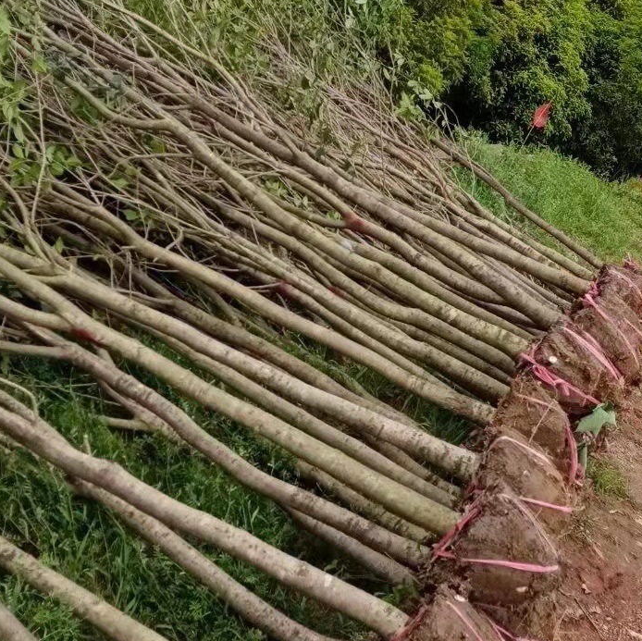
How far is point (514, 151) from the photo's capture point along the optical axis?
317 inches

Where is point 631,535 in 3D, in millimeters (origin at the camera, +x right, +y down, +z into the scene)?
(1254, 864, 3169)

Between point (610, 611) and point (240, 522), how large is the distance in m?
1.35

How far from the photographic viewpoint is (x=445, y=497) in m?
2.44

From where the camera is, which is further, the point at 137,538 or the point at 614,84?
the point at 614,84

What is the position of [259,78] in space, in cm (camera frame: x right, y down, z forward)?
(-32, -128, 393)

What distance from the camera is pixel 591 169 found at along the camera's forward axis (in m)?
10.5

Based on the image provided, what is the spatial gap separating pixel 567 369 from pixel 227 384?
45.9 inches

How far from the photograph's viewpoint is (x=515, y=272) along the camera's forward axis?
11.6 ft

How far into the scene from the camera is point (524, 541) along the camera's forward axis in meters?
1.98

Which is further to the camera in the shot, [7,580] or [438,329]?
[438,329]

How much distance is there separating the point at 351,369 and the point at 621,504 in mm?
1278

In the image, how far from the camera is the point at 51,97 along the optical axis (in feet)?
10.2

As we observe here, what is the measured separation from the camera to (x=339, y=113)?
422 centimetres

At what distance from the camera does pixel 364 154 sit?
4.02 meters

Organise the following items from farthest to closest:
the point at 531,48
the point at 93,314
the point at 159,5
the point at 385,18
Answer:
the point at 531,48 → the point at 385,18 → the point at 159,5 → the point at 93,314

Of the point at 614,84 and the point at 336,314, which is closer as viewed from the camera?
the point at 336,314

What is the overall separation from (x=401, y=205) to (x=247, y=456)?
1305 mm

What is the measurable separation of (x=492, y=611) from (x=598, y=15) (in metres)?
11.0

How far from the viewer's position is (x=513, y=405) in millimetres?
2458

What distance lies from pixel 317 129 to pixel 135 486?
2330mm

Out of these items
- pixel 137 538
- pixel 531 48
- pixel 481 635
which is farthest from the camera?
pixel 531 48

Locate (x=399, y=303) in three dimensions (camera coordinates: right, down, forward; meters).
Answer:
(0.32, -0.07, 3.12)
